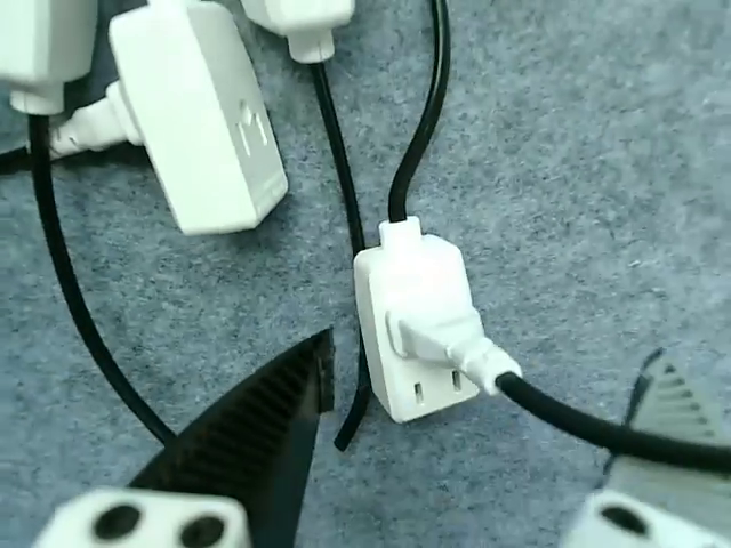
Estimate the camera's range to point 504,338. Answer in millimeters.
About 167 millimeters
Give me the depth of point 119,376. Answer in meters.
About 0.148 meters
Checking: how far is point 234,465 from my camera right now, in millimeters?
About 87 millimeters
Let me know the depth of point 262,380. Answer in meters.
About 0.107 meters
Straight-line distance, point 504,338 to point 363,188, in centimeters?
About 6.8 centimeters
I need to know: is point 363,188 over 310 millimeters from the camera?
No
